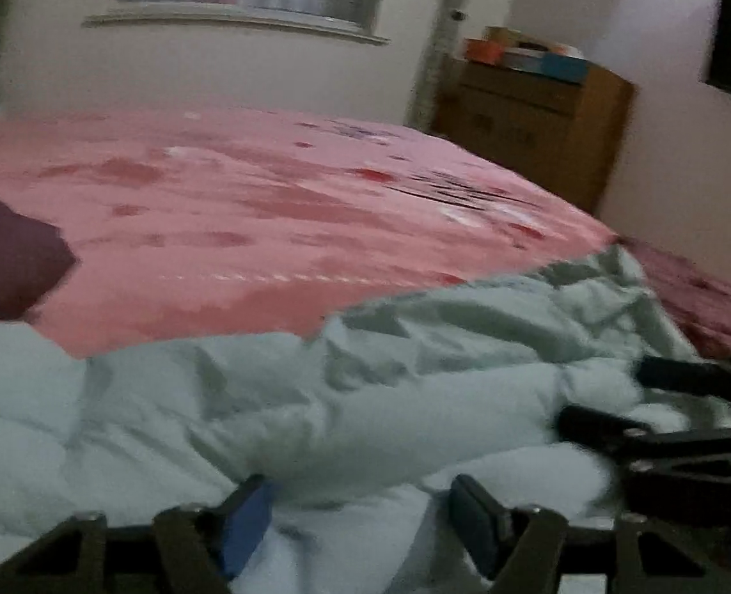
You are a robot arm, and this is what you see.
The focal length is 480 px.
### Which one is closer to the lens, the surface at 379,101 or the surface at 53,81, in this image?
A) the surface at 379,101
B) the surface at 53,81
B

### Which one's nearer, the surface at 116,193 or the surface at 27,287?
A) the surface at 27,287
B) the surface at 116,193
A

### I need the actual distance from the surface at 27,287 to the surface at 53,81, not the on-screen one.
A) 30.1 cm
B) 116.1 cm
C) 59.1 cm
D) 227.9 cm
D

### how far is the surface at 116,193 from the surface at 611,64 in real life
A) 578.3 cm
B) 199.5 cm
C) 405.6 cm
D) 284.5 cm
B

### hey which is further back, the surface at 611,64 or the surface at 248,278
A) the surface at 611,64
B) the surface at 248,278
A

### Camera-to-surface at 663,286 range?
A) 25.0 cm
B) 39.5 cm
B

